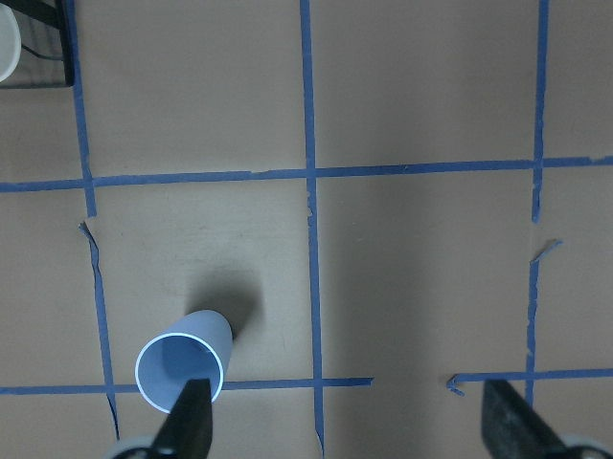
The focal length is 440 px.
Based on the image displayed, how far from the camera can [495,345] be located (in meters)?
0.500

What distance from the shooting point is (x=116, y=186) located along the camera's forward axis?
479 mm

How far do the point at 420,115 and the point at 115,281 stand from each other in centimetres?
37.9

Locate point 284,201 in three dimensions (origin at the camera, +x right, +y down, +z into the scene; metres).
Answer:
(-0.028, -0.030, 0.479)

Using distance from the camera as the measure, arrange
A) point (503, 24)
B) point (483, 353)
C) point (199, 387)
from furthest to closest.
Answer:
point (483, 353), point (503, 24), point (199, 387)

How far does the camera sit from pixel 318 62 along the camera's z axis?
457 millimetres

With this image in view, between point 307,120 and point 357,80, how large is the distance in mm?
66

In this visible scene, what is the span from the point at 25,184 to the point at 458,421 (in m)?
0.554

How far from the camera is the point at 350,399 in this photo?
51.2 cm

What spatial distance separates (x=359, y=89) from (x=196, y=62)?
0.561 ft

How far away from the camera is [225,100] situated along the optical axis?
0.464 metres

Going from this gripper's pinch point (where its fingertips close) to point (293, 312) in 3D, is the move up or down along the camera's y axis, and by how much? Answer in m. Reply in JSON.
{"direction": "down", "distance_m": 0.035}

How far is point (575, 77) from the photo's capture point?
456 mm

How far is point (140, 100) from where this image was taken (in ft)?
1.527

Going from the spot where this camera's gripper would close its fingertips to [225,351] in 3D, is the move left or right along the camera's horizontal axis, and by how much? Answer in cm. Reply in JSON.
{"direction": "left", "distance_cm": 9.6}

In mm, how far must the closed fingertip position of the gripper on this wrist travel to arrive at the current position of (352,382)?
369

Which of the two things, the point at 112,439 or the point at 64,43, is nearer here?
the point at 64,43

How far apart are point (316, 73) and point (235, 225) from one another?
183mm

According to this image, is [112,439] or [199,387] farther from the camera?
[112,439]

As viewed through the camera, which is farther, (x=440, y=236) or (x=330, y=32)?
(x=440, y=236)

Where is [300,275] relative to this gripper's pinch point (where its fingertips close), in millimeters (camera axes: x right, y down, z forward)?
(-23, -6, 331)

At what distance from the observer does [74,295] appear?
0.498 metres

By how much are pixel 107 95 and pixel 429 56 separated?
337mm

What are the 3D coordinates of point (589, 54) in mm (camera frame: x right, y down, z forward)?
(286, -180, 452)

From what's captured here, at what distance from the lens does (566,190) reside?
1.552 ft

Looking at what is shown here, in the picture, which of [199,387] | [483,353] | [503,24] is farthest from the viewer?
[483,353]

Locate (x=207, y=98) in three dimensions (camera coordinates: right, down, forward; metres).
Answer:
(-0.108, -0.137, 0.464)
